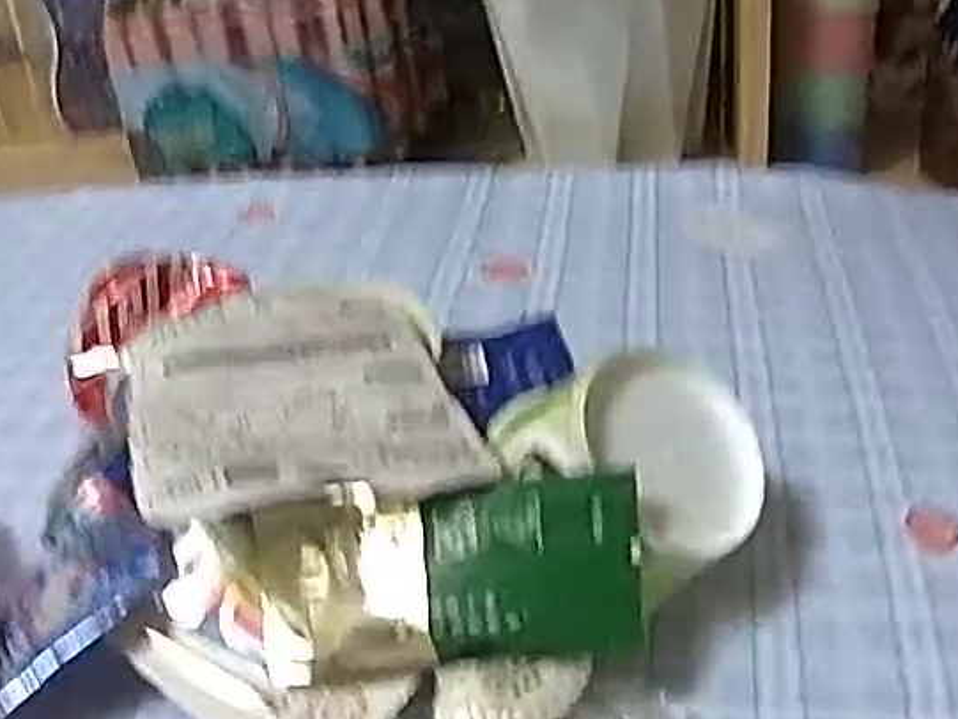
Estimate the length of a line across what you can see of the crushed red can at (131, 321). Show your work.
Physical size ≈ 8.7 cm
Edge pixels: (68, 383), (200, 256)
Apparent size = √((200 - 68)² + (383 - 256)²) = 183 px
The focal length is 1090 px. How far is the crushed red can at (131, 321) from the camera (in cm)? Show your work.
Distance = focal length × physical size / apparent size = 1090 × 8.7 / 183 = 51.8 cm
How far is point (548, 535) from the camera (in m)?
0.313
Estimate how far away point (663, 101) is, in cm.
66.5
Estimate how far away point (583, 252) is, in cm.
57.8
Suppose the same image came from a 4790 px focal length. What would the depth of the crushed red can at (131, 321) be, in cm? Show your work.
Distance = focal length × physical size / apparent size = 4790 × 8.7 / 183 = 227.7 cm
